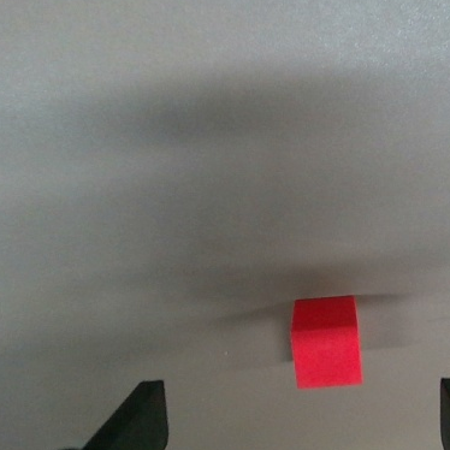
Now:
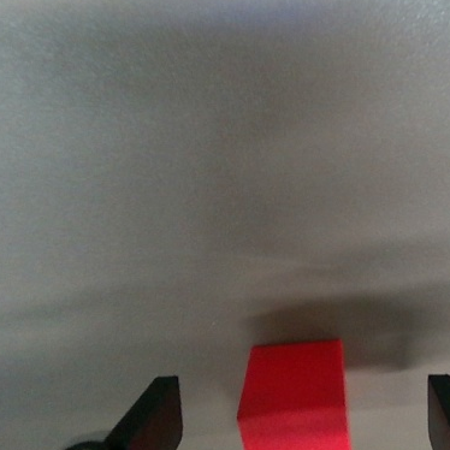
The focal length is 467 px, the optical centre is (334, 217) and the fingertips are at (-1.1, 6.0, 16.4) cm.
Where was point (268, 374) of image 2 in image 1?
[307, 312]
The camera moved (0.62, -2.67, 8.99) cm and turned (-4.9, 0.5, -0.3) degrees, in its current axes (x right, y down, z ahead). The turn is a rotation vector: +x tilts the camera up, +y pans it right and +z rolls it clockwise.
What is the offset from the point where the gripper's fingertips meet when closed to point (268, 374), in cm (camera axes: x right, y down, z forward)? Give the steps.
Match in image 1: (307, 312)
Lens distortion: small
Without the rotation = (307, 312) rotated by (4.9, -0.5, 0.3) degrees = (303, 271)
Parallax in y = 271 − 374 = -103 px
Pixels from centre = 271 − 217 = 54 px
Depth = (focal length × move down − pixels from centre × move ahead) ÷ parallax = (467 × (-2.67) − 54 × 8.99) ÷ (-103) = (-1246.89 − 485.46) ÷ (-103) = -1732.35 ÷ (-103) = 16.8 cm
Right of the camera = (x − centre x) × depth ÷ focal length = (268 − 334) × 16.8 ÷ 467 = -2.4 cm
Down from the camera = (y − centre y) × depth ÷ focal length = (374 − 217) × 16.8 ÷ 467 = 5.6 cm
Offset = (right, down, depth) − fingertips = (-2.4, 5.6, 16.8) − (-1.1, 6.0, 16.4) = (-1.3, -0.4, 0.4) cm
Between the fingers? maybe
